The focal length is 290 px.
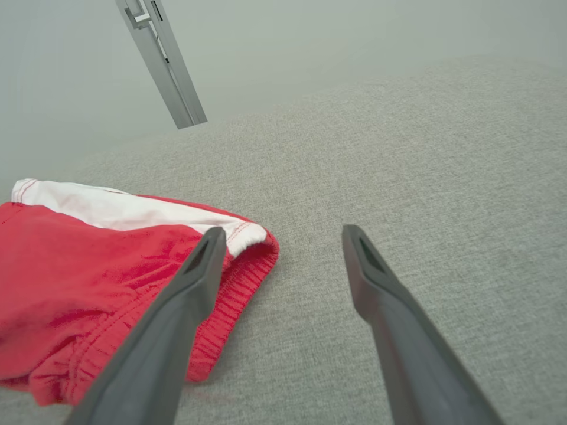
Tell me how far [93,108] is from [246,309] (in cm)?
68.6

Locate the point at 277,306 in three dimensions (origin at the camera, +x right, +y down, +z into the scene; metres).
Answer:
(-0.003, 0.051, 0.159)

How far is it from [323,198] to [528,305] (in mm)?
126

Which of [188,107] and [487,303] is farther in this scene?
[188,107]

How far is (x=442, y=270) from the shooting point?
0.516ft

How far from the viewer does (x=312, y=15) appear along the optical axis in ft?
1.872

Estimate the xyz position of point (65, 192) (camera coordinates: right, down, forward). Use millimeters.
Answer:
(-190, -17, 244)

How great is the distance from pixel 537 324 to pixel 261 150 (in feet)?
0.749

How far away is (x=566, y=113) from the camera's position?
24.2cm

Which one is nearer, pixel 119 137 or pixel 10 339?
pixel 10 339

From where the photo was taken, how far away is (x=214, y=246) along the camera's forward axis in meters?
0.094

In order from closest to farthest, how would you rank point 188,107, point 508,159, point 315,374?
1. point 315,374
2. point 508,159
3. point 188,107

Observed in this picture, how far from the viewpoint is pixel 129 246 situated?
0.178m

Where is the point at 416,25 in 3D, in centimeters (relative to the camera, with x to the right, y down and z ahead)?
(27.6, -38.9, 60.1)

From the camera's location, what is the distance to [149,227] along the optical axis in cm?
18.3

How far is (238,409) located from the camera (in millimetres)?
129

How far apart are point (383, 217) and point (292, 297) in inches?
3.10

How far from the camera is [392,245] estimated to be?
173 mm

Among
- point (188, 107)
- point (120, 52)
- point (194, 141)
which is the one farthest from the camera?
point (188, 107)

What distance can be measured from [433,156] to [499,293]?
116 mm

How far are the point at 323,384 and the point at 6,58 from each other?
814mm

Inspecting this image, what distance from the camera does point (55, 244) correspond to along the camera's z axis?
19.1 centimetres

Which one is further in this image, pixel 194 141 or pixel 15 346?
pixel 194 141
